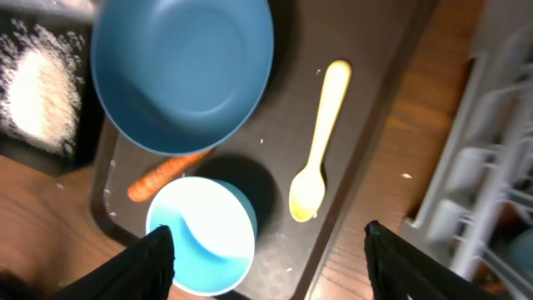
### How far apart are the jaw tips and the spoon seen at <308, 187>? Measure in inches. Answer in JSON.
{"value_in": 7.3}

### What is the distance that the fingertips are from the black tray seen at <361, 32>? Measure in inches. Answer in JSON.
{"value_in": 9.4}

